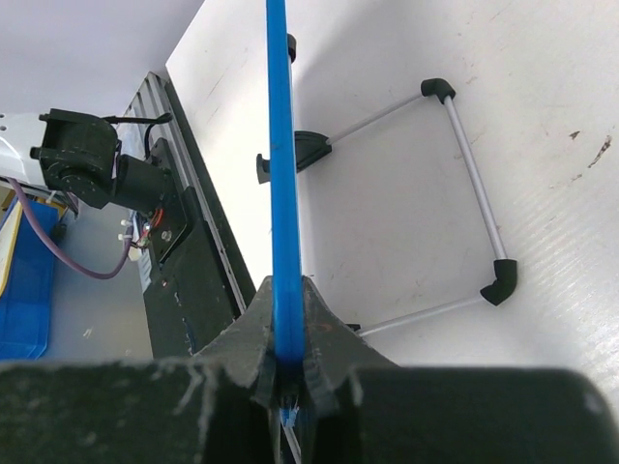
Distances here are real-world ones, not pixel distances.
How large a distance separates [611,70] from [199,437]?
263mm

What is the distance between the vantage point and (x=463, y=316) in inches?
9.02

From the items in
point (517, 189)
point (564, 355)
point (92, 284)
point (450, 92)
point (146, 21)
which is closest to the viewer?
point (564, 355)

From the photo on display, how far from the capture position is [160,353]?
41.6 cm

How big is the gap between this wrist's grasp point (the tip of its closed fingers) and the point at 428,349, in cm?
12.3

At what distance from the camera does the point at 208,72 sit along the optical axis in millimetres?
546

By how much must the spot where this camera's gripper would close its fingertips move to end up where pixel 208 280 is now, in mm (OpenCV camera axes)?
(-90, 27, 246)

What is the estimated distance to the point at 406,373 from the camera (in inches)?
1.35

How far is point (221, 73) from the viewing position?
1.696ft

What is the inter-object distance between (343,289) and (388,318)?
4.1cm

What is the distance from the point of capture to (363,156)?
31.2cm

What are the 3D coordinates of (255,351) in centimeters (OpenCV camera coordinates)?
(-1.1, 2.3, 8.2)

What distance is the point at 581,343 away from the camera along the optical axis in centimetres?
19.0

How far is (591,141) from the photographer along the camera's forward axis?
0.694 feet

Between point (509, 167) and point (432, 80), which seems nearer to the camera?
point (509, 167)

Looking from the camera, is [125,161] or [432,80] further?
[125,161]

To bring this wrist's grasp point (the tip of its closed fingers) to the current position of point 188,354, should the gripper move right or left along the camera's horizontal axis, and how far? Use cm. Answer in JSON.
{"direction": "left", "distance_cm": 10.7}

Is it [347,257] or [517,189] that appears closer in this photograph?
[517,189]

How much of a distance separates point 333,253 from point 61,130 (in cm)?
33.4

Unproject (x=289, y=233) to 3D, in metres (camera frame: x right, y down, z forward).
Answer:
(-0.005, 0.000, 0.096)

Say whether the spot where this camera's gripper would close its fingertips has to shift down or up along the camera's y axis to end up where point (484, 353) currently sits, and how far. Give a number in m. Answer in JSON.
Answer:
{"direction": "down", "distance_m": 0.043}

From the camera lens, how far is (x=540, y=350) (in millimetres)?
200

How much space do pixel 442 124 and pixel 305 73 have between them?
0.168 metres

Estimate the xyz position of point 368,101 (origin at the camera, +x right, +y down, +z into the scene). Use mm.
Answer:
(46, -101, 325)

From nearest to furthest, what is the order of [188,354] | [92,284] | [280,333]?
[280,333]
[188,354]
[92,284]

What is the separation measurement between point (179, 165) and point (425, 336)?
37.6 centimetres

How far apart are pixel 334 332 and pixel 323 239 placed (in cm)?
22.2
